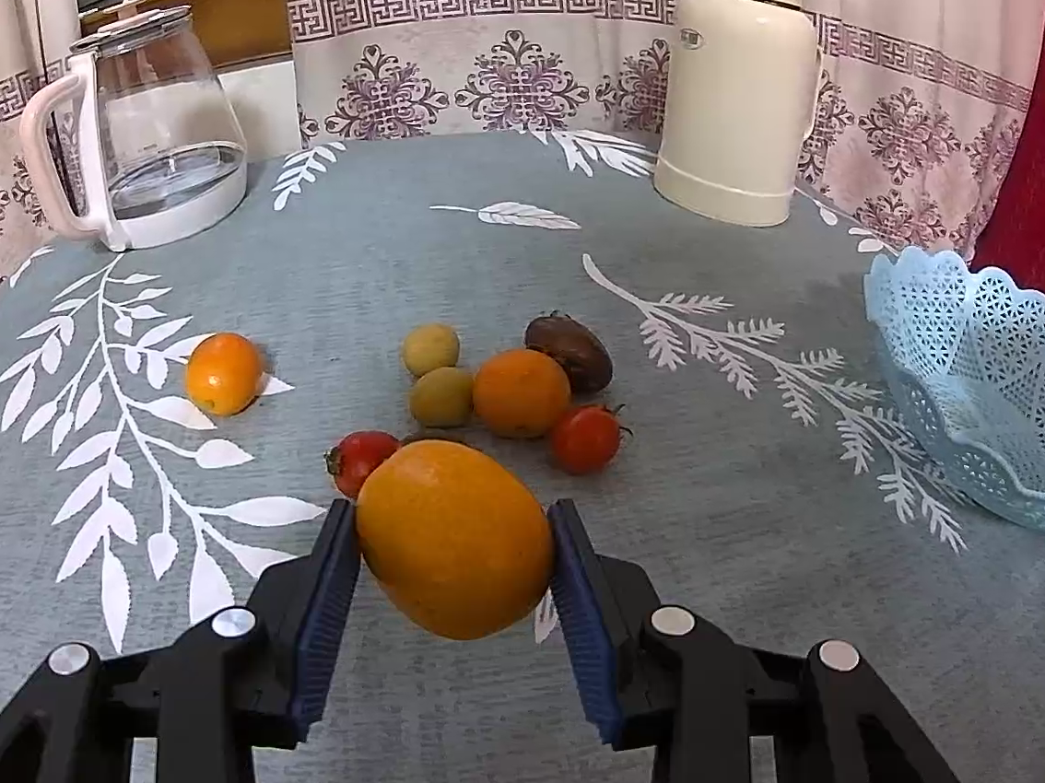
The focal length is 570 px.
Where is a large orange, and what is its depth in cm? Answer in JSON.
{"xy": [456, 542], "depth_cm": 10.2}
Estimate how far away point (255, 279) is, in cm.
35.3
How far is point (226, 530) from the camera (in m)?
0.21
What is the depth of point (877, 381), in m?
0.25
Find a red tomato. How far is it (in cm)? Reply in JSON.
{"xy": [359, 454], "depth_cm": 20.6}
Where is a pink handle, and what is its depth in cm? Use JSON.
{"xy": [31, 125], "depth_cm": 29.6}
